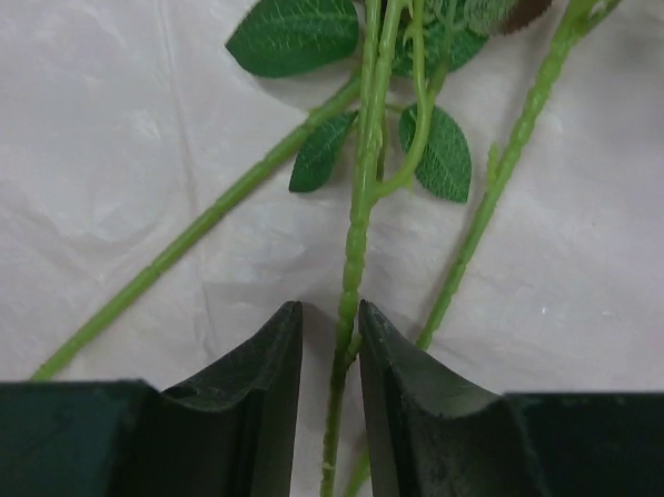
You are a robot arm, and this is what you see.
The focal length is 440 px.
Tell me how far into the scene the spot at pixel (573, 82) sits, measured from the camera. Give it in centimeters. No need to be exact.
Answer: Approximately 14cm.
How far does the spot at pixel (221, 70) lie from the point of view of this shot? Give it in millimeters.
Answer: The depth is 142mm.
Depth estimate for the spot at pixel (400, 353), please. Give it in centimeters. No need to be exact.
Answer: That's 10cm.
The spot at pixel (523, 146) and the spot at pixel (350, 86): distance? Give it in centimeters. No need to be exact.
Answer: Somewhere around 6cm.
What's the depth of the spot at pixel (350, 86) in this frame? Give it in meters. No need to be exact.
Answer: Its depth is about 0.14m.
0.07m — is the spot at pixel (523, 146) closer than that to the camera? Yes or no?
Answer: no
